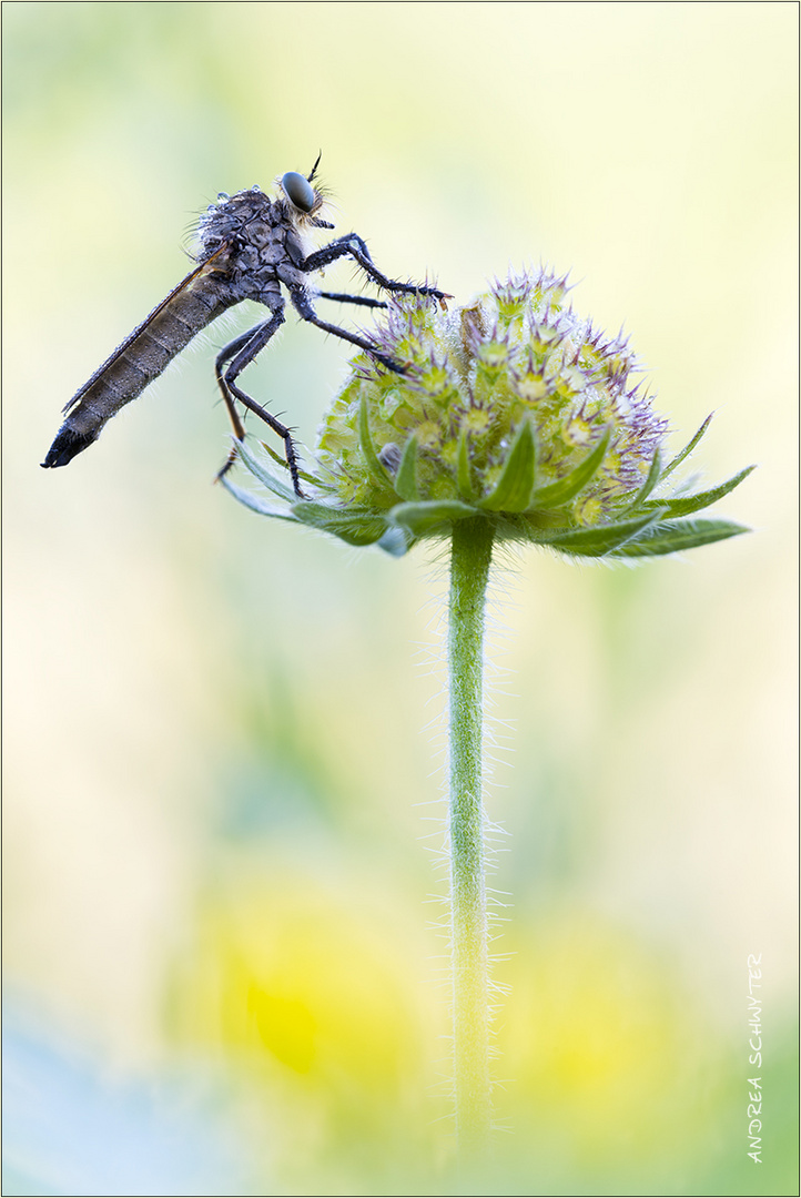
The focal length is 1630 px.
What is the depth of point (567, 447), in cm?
6.1
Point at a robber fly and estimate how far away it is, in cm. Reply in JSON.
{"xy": [218, 285], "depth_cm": 8.0}
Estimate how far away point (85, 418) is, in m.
0.080
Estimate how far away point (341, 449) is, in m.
0.065
